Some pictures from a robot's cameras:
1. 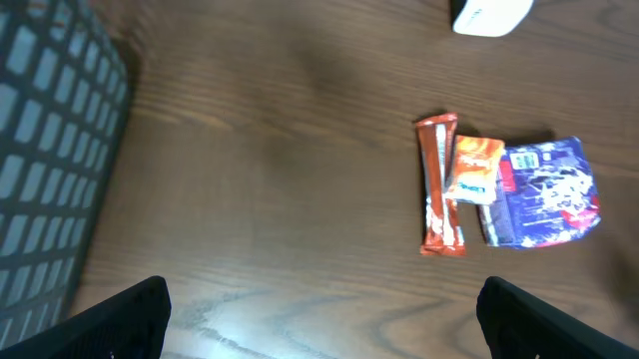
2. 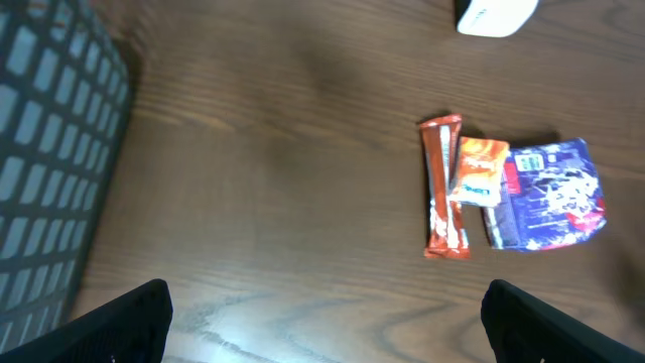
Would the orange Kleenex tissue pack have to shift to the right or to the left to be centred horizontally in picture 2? Left.
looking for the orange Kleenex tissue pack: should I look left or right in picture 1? Right.
